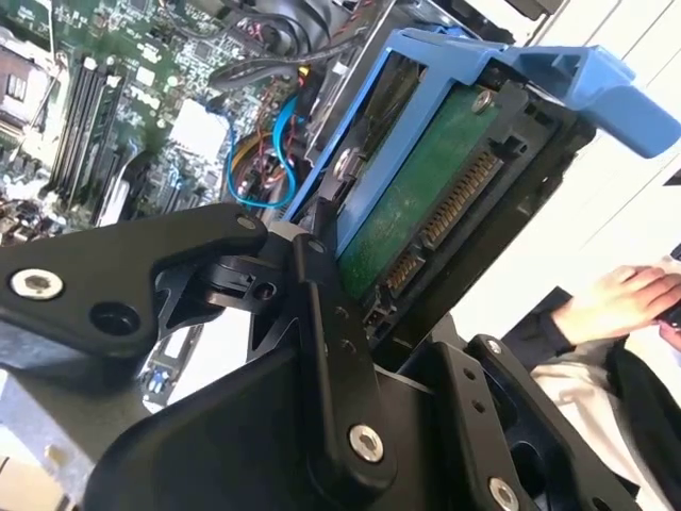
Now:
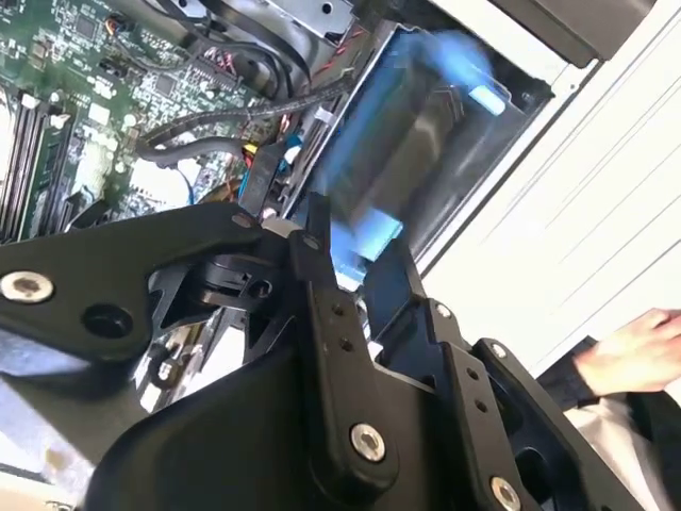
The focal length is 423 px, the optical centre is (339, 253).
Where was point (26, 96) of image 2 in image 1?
[88, 59]
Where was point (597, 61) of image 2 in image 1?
[545, 15]
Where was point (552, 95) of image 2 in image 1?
[514, 41]
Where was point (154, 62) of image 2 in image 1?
[194, 31]
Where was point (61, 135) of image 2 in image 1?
[113, 94]
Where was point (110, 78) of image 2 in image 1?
[156, 44]
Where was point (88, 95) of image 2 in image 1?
[137, 59]
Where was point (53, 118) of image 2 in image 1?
[110, 78]
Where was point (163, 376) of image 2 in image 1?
hidden
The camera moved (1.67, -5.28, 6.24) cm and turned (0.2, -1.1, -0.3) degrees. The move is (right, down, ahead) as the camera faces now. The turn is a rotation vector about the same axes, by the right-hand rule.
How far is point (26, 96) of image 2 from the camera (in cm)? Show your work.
In image 1: (88, 59)
Lens distortion: small
Without the rotation = (88, 59) rotated by (-0.2, 1.1, 0.3) degrees = (100, 62)
Parallax in x = 100 - 26 = 74 px
Pixels from centre = 100 - 339 = -239 px
Depth = (focal length × move right - pixels from centre × move ahead) / parallax = (423 × 1.67 - (-239) × 6.24) / 74 = (706.41 - (-1491.36)) / 74 = 2197.77 / 74 = 29.7 cm
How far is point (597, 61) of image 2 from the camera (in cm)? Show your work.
In image 1: (545, 15)
Lens distortion: small
Without the rotation = (545, 15) rotated by (-0.2, 1.1, 0.3) degrees = (556, 16)
Parallax in y = 16 - 61 = -45 px
Pixels from centre = 16 - 253 = -237 px
Depth = (focal length × move down - pixels from centre × move ahead) / parallax = (423 × (-5.28) - (-237) × 6.24) / (-45) = (-2233.44 - (-1478.88)) / (-45) = -754.56 / (-45) = 16.8 cm
